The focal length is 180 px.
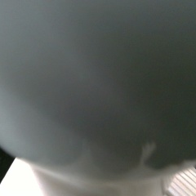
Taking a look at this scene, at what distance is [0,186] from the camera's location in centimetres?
17.4

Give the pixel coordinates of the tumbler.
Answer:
[91,82]

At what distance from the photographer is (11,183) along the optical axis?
6.97 inches

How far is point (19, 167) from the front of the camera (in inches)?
7.52

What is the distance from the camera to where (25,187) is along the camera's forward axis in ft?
0.57
